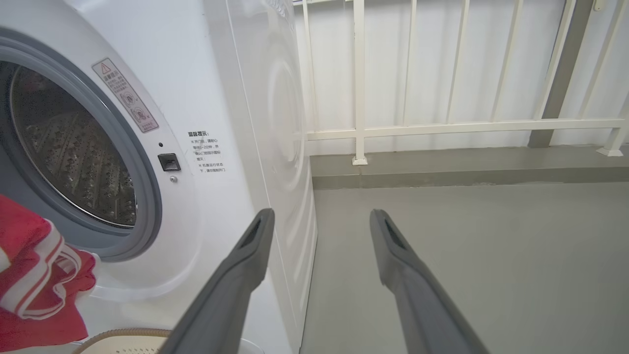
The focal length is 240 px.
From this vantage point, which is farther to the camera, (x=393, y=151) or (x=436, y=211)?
(x=393, y=151)

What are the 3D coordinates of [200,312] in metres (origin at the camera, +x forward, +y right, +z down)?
(0.062, -0.029, 0.030)

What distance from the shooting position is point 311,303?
0.65 metres

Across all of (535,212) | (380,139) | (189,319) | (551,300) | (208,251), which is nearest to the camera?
(189,319)

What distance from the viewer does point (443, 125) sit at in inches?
45.43

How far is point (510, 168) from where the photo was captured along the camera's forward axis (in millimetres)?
1051

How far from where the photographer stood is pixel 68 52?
241mm

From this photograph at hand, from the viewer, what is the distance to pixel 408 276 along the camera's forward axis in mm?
74

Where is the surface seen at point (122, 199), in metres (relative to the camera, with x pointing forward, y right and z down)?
(0.646, -0.521, 0.008)

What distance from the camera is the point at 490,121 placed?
3.697ft

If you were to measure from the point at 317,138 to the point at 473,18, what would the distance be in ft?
2.81

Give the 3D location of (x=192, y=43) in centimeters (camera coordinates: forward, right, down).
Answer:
(21.1, -10.7, -13.7)

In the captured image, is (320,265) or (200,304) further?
(320,265)

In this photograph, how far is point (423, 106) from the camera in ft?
3.94

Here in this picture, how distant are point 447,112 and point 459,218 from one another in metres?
0.52

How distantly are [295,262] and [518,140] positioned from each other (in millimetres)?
1426

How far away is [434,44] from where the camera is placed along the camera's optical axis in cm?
107.2

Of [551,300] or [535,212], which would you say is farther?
[535,212]

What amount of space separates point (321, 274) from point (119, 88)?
640 mm

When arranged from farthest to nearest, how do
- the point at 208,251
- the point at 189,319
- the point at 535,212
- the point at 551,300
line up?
the point at 535,212 > the point at 551,300 > the point at 208,251 > the point at 189,319

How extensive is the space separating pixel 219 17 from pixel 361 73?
955 millimetres

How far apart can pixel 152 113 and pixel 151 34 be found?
85 millimetres

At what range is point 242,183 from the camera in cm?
27.7
